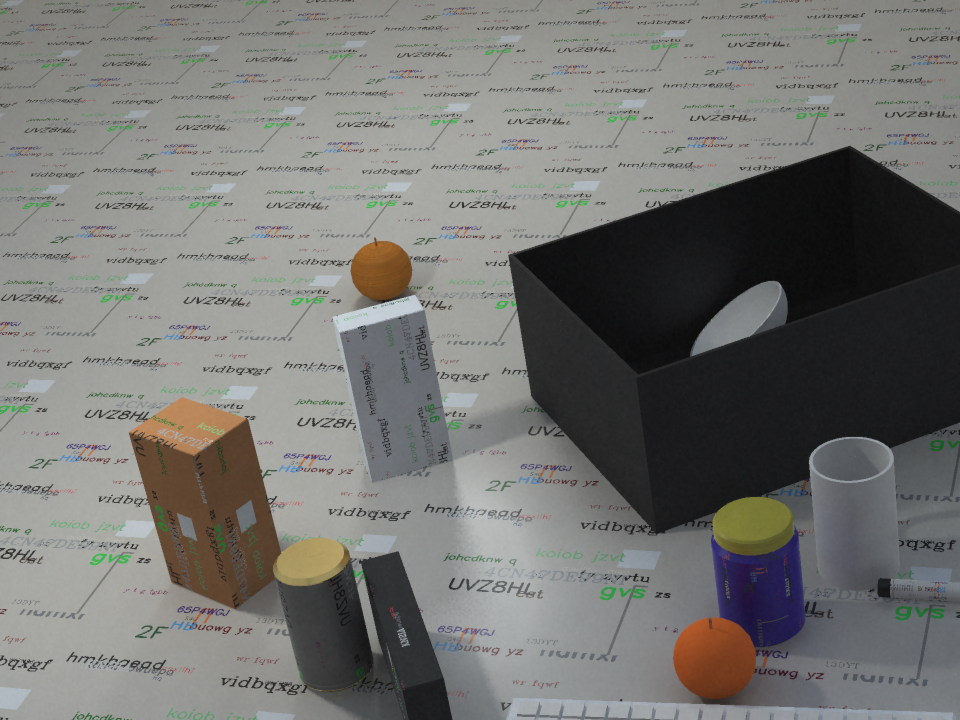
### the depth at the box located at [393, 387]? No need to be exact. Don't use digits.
Six feet.

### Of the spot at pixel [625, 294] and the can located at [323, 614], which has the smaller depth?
The can located at [323, 614].

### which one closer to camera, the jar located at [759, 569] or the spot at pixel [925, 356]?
The jar located at [759, 569].

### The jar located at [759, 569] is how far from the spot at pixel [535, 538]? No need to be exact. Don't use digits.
One foot.

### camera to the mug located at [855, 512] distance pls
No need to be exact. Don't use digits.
Five feet.

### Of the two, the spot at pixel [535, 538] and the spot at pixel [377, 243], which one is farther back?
The spot at pixel [377, 243].

